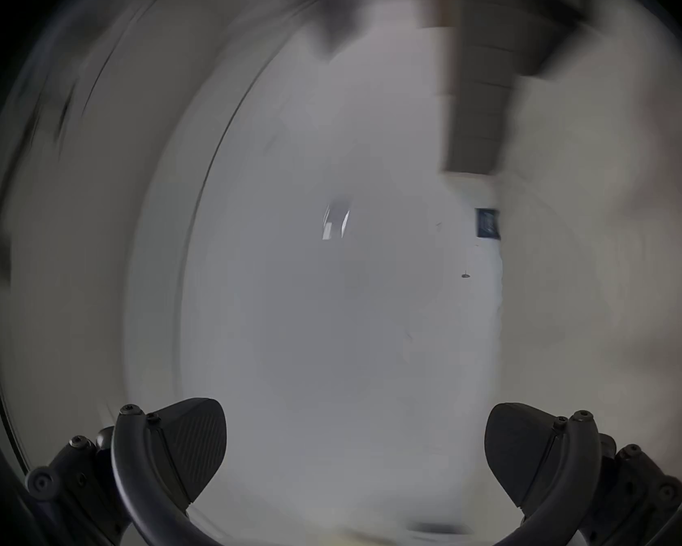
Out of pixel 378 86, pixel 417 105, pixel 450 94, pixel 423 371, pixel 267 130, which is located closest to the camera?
pixel 450 94

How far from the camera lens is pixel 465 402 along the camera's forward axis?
3.076ft

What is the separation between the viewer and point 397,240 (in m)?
1.256

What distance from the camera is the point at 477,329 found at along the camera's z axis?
994 mm

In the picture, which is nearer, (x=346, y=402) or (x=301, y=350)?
(x=346, y=402)

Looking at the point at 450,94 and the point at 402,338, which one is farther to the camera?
the point at 402,338

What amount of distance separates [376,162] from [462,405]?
151.9cm

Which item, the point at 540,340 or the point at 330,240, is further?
the point at 330,240

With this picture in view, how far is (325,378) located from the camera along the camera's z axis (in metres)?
1.270

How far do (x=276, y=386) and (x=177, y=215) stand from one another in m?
1.719

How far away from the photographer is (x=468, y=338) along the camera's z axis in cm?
100.4

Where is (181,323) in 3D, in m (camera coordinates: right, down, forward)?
(-1.571, 0.467, 1.899)

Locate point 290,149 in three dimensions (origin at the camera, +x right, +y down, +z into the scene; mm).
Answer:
(-432, -1025, 1737)

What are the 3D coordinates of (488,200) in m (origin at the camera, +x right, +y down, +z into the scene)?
(0.811, -0.421, 1.079)

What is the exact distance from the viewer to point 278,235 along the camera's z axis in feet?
5.275

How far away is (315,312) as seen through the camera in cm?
137.8

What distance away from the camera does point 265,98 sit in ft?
6.768

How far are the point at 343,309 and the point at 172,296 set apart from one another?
5.452 feet

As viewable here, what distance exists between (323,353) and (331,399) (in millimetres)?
288

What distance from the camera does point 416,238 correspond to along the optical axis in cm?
121.5

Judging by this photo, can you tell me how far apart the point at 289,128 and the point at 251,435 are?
8.408 ft

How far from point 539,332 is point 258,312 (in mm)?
1576

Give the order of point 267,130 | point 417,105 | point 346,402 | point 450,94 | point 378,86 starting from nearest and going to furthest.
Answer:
point 450,94 < point 346,402 < point 417,105 < point 378,86 < point 267,130
